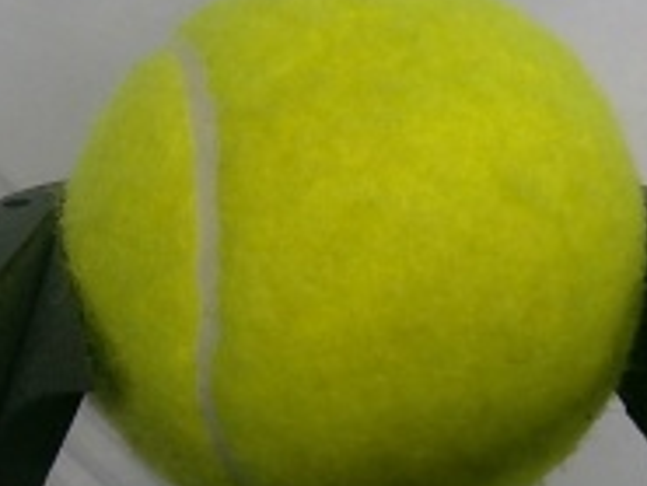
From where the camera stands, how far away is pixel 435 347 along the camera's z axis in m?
0.062

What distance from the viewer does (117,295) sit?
6.9cm

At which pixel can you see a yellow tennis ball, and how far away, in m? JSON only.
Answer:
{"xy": [354, 243], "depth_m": 0.060}

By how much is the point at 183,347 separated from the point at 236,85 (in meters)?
0.023

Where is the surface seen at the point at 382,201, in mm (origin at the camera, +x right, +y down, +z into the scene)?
(5, -3, 61)

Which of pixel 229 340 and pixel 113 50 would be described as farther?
pixel 113 50

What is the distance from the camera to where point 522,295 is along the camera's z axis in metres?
0.064

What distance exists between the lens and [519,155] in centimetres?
6.6

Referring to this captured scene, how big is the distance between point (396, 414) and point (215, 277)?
0.019 m

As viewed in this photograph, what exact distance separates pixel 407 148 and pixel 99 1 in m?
0.151

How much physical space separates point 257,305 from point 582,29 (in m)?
0.170

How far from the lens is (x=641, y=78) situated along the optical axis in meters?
0.205

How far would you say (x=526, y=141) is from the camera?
2.61 inches

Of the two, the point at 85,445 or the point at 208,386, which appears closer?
the point at 208,386

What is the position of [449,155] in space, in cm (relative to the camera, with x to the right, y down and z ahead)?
(1.0, -0.7, 6.3)

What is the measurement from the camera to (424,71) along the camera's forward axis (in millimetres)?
67

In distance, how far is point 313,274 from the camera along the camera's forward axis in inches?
2.38
